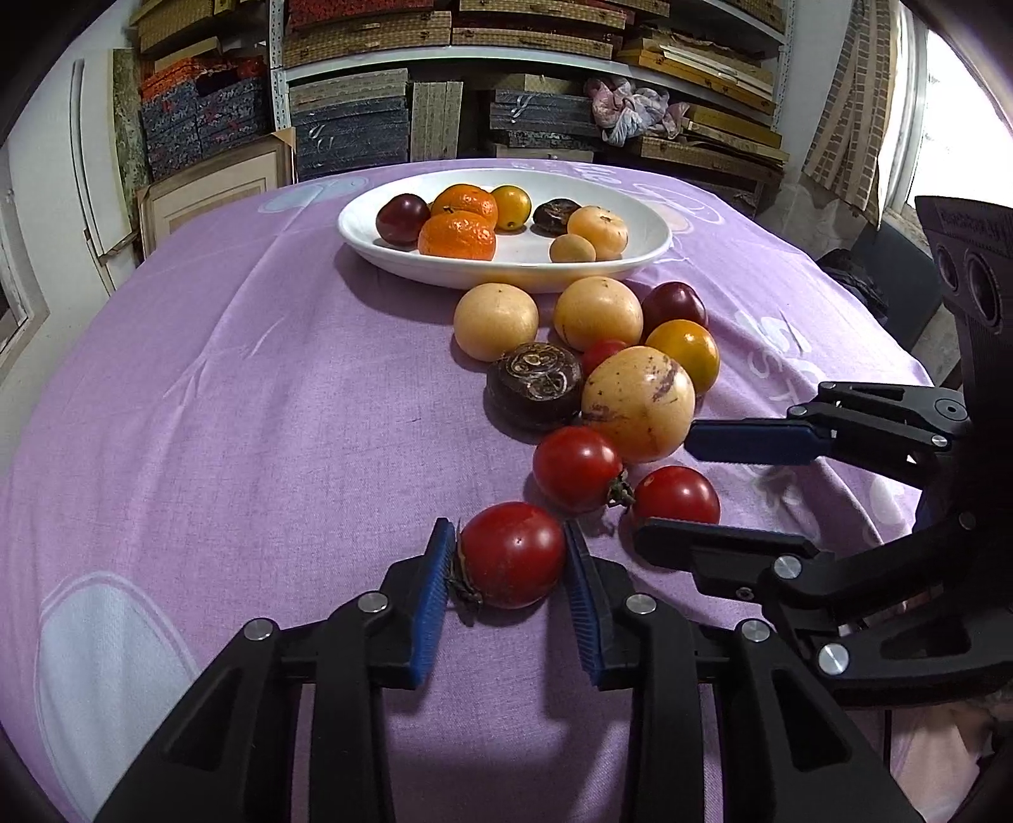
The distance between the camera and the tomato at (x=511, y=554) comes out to 98 mm.
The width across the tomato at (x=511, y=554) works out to 30 mm.
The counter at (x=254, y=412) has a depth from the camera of 163 mm.
